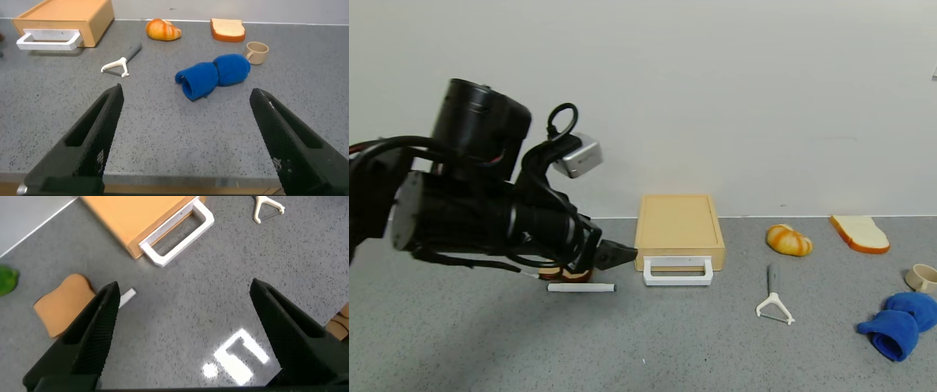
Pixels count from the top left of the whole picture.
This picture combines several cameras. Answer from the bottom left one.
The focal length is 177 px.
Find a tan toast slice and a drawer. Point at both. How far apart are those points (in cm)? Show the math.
Tan toast slice: pixel (60, 305), depth ≈ 33.6 cm
Drawer: pixel (136, 217), depth ≈ 30.5 cm
Difference in the image plane ≈ 21.7 cm
Depth difference = 33.6 − 30.5 = 3.1 cm
Distance = √(difference in the image plane² + depth difference²) = √(21.7² + 3.1²) = 21.9 cm
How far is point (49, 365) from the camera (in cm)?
6.4
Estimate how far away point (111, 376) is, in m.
0.34
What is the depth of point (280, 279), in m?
0.36
